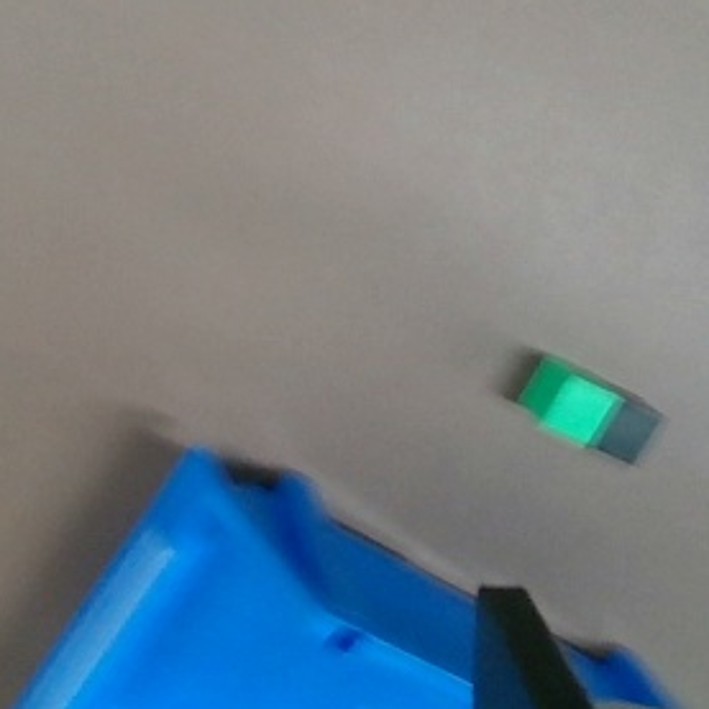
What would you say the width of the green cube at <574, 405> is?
Approximately 5.1 cm.

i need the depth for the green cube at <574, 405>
Roughly 57.9 cm from the viewpoint.

